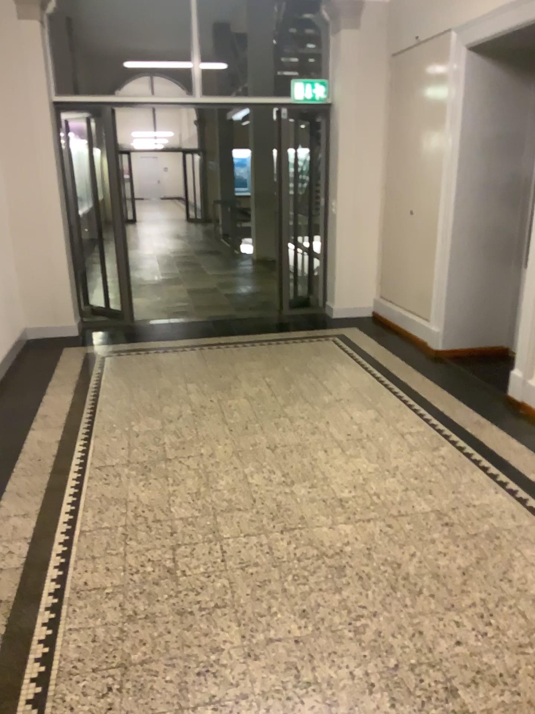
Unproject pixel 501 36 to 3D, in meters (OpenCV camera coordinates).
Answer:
(1.58, -2.10, 3.93)

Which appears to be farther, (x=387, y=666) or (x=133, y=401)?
(x=133, y=401)

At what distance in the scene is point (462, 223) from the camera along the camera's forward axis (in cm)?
464

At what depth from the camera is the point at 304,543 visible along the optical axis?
8.18 feet

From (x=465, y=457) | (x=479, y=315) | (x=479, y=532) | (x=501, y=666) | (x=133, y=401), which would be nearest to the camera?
(x=501, y=666)

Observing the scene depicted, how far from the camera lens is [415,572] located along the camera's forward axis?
7.57 feet

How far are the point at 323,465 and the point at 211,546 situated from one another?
89 cm

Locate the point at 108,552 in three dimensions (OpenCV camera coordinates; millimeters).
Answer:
(-659, 848, 2445)

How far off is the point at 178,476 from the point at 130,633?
1.08 m

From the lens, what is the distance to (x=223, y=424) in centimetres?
368

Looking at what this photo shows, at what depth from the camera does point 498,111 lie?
4.46m

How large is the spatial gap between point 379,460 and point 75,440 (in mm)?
1774

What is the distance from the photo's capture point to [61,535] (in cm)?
257

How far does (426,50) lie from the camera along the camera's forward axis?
4816mm

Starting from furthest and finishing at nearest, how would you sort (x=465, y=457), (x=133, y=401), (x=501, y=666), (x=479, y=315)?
(x=479, y=315) > (x=133, y=401) > (x=465, y=457) > (x=501, y=666)

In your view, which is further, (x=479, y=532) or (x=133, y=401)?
(x=133, y=401)

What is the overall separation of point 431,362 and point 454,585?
265 centimetres

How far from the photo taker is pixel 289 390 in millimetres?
4215

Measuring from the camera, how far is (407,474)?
305cm

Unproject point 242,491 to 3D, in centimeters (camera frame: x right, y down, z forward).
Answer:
(-12, 71, 291)

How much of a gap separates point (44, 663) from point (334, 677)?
3.08 ft

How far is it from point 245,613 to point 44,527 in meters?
1.07
